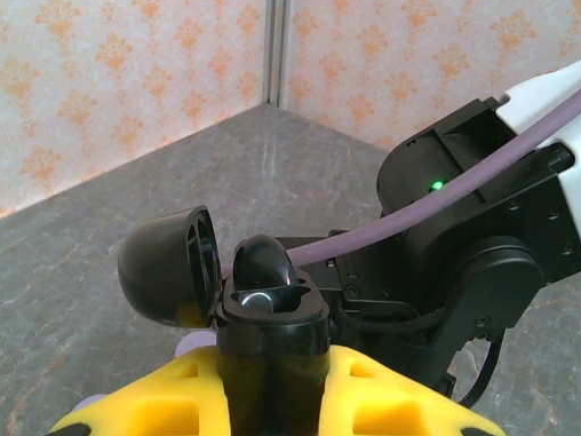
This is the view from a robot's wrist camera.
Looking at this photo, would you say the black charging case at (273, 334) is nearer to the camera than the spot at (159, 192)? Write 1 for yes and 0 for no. 1
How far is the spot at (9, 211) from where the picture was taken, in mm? Somewhere near 598 millimetres.
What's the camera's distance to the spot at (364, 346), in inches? The spot at (364, 346) sits about 9.3 inches away.
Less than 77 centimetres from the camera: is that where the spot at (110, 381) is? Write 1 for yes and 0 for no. 1
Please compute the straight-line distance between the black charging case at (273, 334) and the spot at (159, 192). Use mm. They're about 600 millimetres apart.
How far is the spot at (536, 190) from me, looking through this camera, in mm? That's 163 millimetres.
